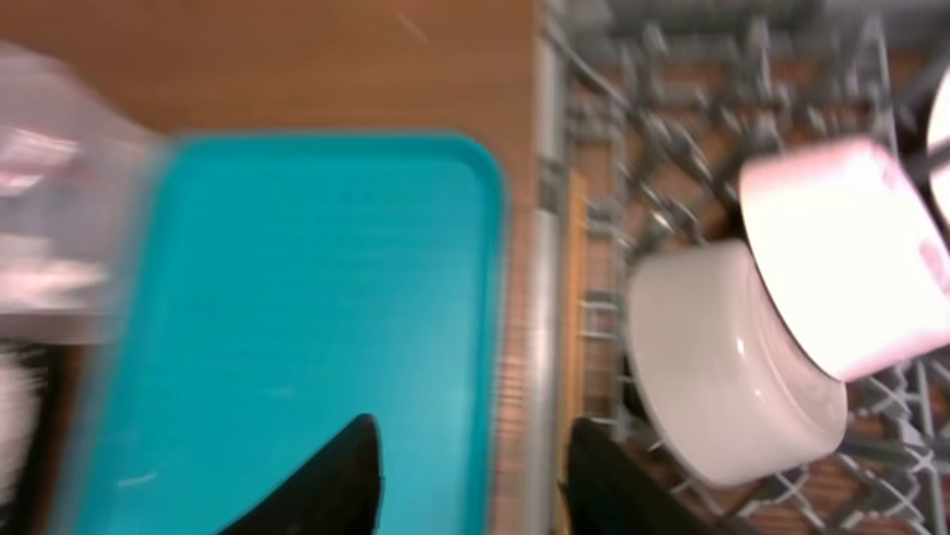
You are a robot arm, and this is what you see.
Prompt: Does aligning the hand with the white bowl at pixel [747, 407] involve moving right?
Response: yes

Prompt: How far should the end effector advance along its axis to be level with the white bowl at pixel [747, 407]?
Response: 0.083 m

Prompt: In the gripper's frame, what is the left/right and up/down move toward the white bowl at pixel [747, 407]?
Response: right by 0.113 m and down by 0.063 m

